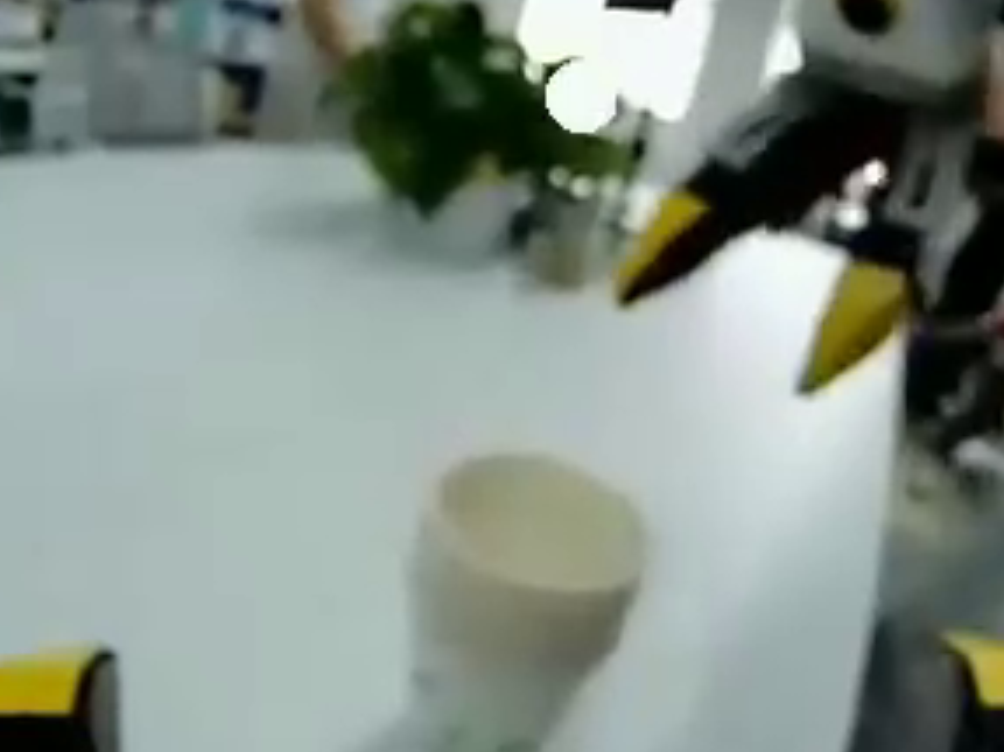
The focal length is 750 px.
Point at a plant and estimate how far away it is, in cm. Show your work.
Pixel: (442, 99)
Opposite edges: (403, 198), (525, 73)
Span in pixels = sqrt((525 - 403)**2 + (198 - 73)**2) = 175 px
True span ~ 19.9 cm
Distance = focal length * true span / span in pixels = 750 * 19.9 / 175 = 85.3 cm
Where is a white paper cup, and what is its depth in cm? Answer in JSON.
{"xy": [526, 547], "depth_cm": 24.1}
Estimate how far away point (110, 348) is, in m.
0.490
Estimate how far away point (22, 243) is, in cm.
63.2
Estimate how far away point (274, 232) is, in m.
0.848
